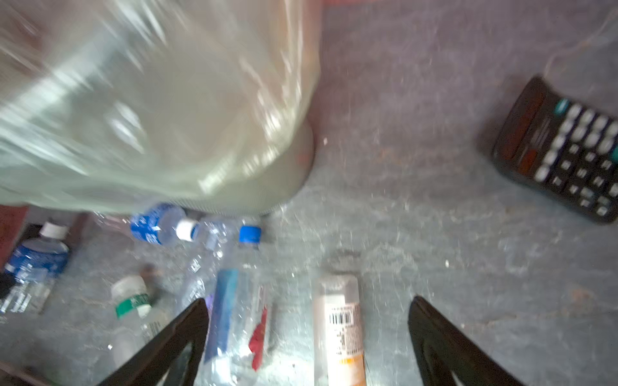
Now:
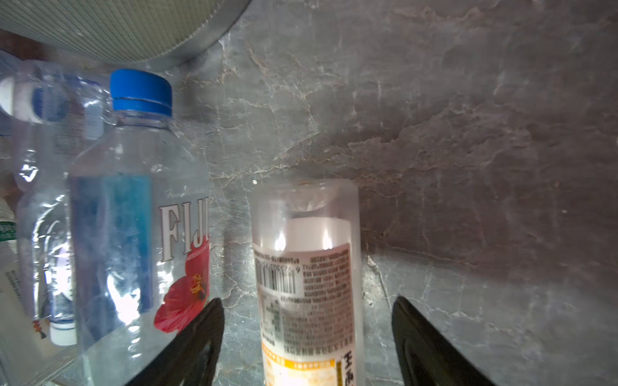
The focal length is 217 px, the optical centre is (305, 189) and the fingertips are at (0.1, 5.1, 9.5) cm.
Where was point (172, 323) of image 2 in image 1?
[254, 346]
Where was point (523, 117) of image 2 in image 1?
[409, 251]
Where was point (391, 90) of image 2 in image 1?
[356, 236]
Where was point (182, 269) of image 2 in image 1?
[260, 318]
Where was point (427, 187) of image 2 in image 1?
[375, 281]
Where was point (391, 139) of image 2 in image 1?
[357, 257]
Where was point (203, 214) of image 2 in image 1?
[268, 291]
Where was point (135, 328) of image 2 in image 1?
[241, 347]
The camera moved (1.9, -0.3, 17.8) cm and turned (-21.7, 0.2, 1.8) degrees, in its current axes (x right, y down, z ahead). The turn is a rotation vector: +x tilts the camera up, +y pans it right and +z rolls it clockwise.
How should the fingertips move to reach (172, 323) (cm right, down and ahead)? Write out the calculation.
In image 1: (254, 346)
Lens distortion: small
Corrected for the turn = (254, 346) rotated by (21.7, -0.2, -1.8) degrees = (265, 245)
Shift in x = 265 − 172 = 93 px
Pixels from centre = 265 − 305 = -40 px
Depth = (focal length × move right − pixels from centre × move ahead) / shift = (217 × 1.9 − (-40) × 17.8) / 93 = (412.3 − (-712)) / 93 = 1124.3 / 93 = 12.1 cm
Right of the camera ≈ -7.5 cm
Down from the camera ≈ 7.0 cm
Offset = (right, down, depth) − fingertips = (-7.5, 7.0, 12.1) − (0.1, 5.1, 9.5) = (-7.6, 1.9, 2.6) cm
Is that point where the fingertips would close? no
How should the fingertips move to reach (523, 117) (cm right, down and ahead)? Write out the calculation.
In image 1: (409, 251)
Lens distortion: small
Corrected for the turn = (409, 251) rotated by (21.7, -0.2, -1.8) degrees = (405, 164)
Shift in x = 405 − 523 = -118 px
Pixels from centre = 405 − 305 = 100 px
Depth = (focal length × move right − pixels from centre × move ahead) / shift = (217 × 1.9 − 100 × 17.8) / (-118) = (412.3 − 1780) / (-118) = -1367.7 / (-118) = 11.6 cm
Right of the camera ≈ 11.7 cm
Down from the camera ≈ -3.6 cm
Offset = (right, down, depth) − fingertips = (11.7, -3.6, 11.6) − (0.1, 5.1, 9.5) = (11.6, -8.7, 2.1) cm
Is that point where the fingertips would close? no
